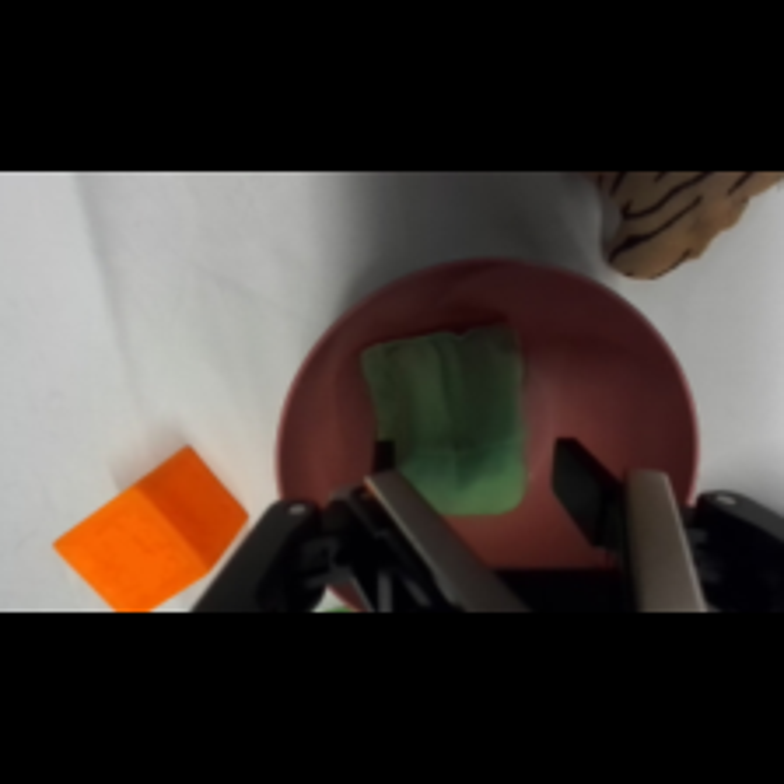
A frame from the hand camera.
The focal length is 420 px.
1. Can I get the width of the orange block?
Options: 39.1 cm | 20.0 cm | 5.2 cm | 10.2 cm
5.2 cm
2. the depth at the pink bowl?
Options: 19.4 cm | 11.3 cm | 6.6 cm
19.4 cm
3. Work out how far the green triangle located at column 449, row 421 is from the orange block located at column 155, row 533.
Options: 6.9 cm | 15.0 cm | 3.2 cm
15.0 cm
